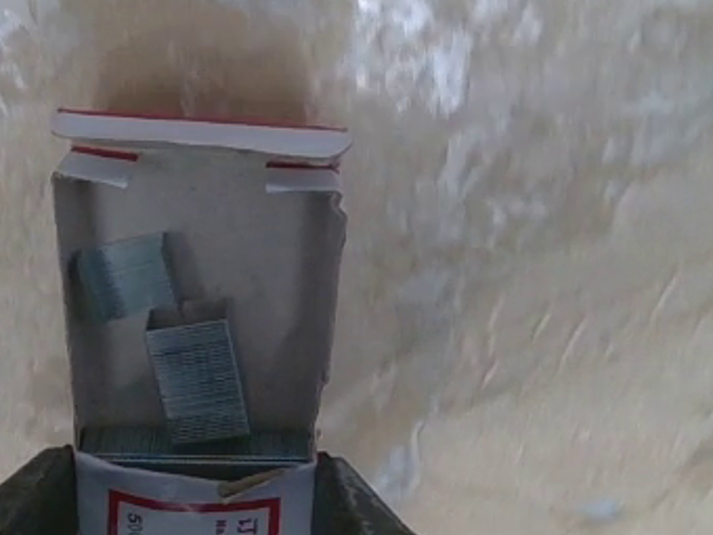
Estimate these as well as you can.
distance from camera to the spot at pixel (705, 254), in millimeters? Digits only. 158
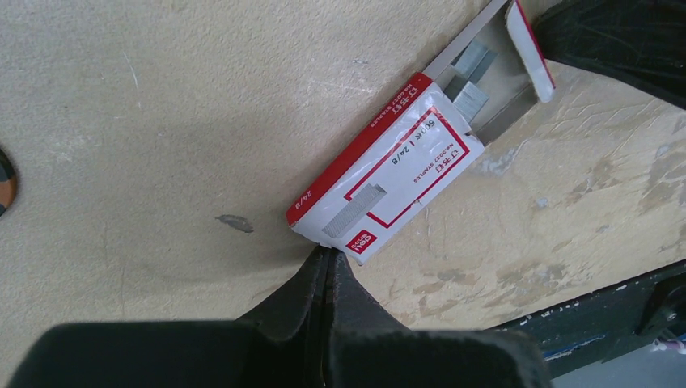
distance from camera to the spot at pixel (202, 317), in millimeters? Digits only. 150
